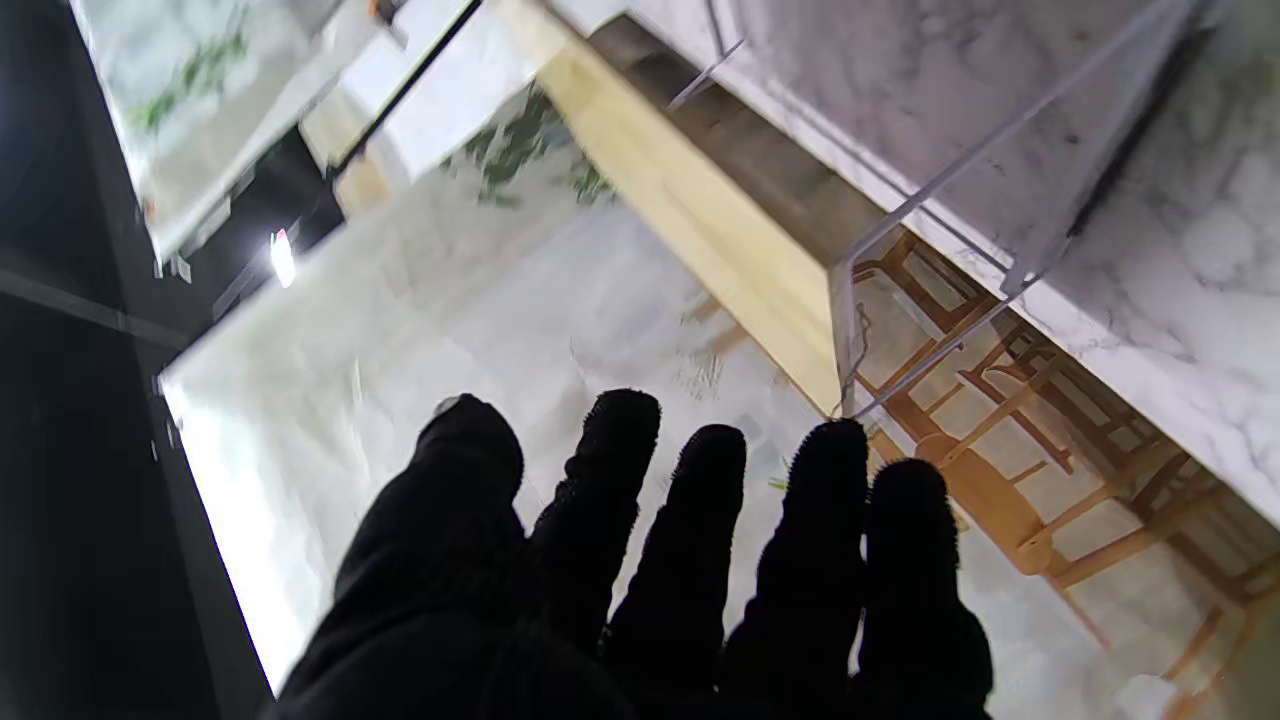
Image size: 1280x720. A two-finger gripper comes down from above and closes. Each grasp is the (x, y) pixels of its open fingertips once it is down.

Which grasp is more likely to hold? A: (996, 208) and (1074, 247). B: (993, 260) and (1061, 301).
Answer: B

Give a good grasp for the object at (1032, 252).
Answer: [[1008, 257], [1049, 284]]

